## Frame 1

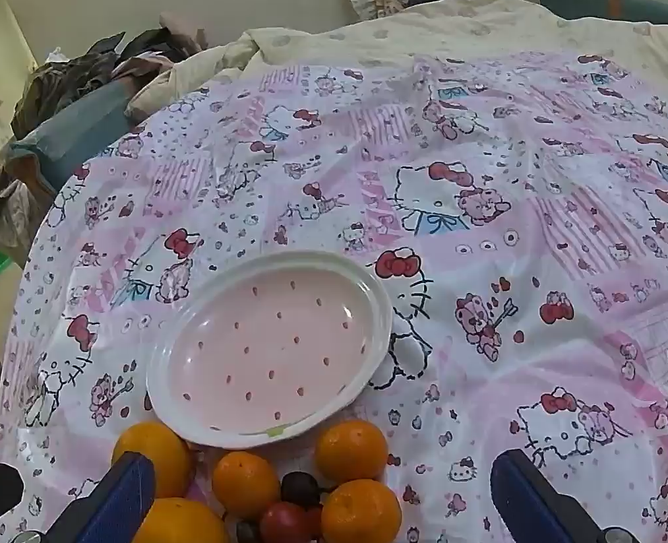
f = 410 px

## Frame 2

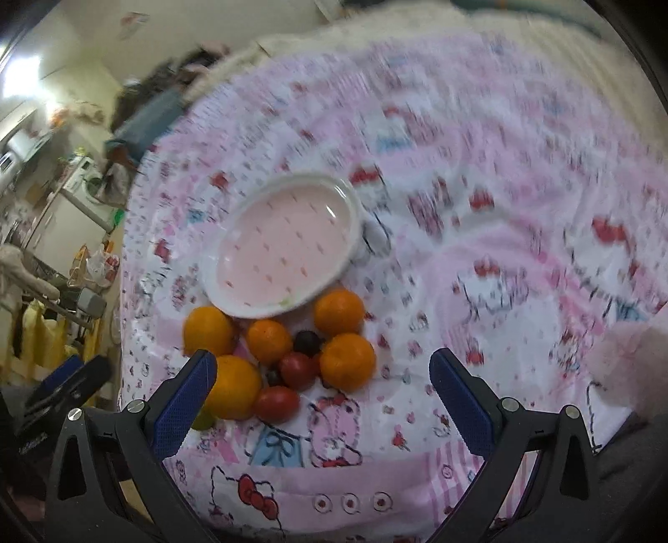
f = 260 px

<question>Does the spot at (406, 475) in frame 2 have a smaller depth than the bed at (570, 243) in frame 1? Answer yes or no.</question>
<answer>Yes</answer>
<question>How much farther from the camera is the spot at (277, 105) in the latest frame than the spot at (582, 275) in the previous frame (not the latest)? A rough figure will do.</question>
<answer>7 inches</answer>
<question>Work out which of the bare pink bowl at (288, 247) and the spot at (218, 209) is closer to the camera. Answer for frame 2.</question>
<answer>The bare pink bowl at (288, 247)</answer>
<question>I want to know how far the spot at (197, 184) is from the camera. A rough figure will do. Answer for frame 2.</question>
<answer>17 inches</answer>
